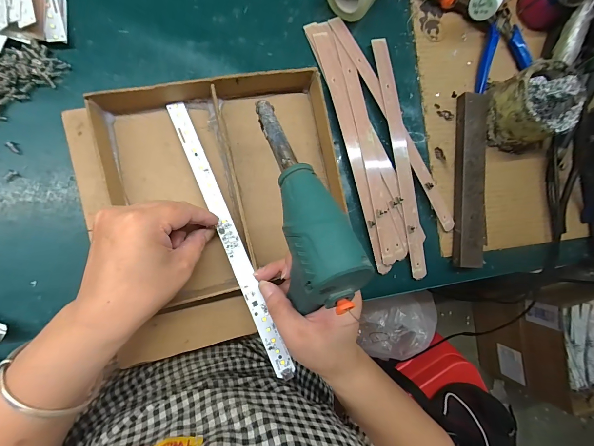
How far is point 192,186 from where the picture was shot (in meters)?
0.291

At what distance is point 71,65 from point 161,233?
223 millimetres

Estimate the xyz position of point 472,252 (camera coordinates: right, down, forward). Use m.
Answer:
(0.205, 0.035, 0.335)

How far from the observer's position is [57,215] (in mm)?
268

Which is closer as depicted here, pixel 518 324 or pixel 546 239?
pixel 546 239

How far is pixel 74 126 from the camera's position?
0.273m

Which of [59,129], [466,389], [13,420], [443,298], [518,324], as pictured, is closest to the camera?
[13,420]

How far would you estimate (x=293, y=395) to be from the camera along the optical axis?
10.49 inches

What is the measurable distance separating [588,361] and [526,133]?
107.6 cm

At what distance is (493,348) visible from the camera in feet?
3.520

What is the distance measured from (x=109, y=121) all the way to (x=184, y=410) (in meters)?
0.280

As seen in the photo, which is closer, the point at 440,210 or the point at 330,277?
the point at 330,277

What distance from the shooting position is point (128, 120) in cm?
28.4

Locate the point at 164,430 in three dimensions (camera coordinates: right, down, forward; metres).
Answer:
(-0.108, 0.169, 0.223)

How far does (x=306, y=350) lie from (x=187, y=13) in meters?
0.360

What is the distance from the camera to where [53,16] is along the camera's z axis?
268mm

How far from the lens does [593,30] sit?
35.0 cm

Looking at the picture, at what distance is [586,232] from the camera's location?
379 mm

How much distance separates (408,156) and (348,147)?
0.072 metres

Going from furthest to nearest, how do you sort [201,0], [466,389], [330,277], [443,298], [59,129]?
[443,298] > [466,389] > [201,0] > [59,129] > [330,277]

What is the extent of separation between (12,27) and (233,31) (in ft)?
0.662

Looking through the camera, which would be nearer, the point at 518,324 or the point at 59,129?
the point at 59,129

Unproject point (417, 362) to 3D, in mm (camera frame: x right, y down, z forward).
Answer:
(284, 332, 669)
